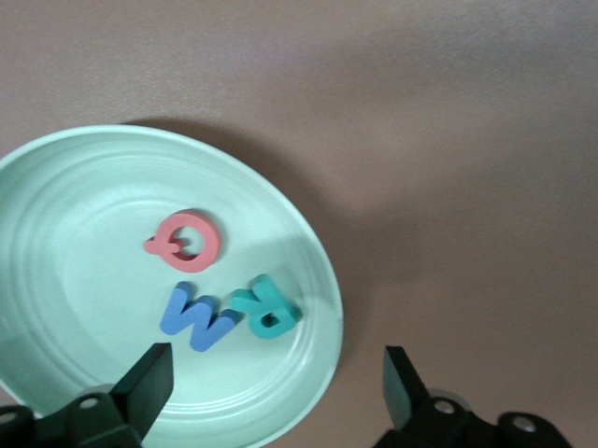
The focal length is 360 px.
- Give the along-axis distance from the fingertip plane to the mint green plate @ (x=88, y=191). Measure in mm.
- 26mm.
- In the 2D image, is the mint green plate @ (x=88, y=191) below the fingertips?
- No.
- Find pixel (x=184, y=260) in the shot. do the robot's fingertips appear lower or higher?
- Lower.
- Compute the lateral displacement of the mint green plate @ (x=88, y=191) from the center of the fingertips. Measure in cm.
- Left by 10cm.
